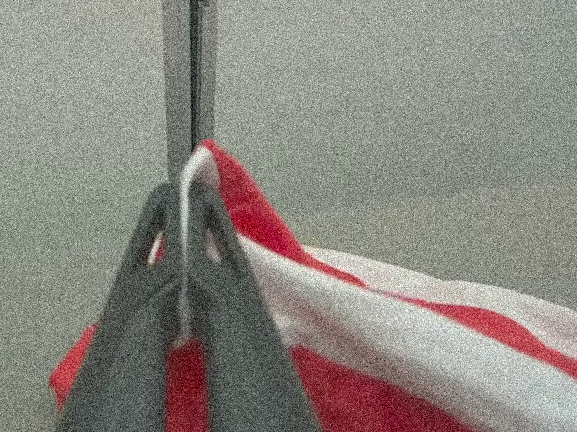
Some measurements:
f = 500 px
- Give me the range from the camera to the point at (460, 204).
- Roughly 42.5 cm.
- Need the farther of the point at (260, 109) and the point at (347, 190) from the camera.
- The point at (347, 190).
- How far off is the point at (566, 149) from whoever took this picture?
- Roughly 84.5 cm.
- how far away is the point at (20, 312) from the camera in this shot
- Roughly 27.3 cm.
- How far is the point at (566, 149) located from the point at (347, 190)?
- Roughly 36.4 cm.
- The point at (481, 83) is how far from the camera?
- Roughly 72.2 cm.
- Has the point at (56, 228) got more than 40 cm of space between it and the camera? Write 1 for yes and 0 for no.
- 1
